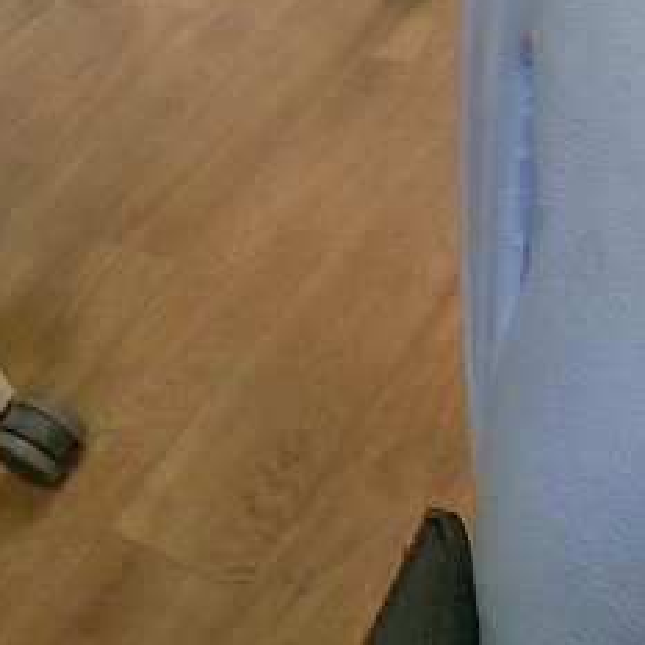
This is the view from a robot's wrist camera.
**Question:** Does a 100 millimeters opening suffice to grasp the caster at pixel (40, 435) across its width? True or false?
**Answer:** true

